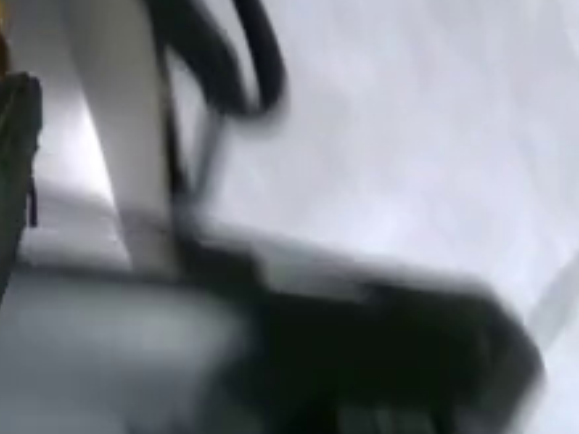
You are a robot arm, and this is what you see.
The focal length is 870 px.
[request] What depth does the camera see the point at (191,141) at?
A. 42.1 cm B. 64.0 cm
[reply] B.
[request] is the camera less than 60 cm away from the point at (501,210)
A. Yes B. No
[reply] B.
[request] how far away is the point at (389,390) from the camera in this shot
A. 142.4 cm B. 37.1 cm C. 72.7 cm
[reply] B.
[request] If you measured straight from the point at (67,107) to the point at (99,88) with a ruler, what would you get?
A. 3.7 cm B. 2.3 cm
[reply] B.
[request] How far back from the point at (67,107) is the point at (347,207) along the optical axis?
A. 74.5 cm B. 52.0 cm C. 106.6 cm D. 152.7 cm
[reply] B.
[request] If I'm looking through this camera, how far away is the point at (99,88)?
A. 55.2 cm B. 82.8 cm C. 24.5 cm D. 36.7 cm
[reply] A.
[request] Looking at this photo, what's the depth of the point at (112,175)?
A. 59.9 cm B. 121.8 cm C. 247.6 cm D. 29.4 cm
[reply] A.
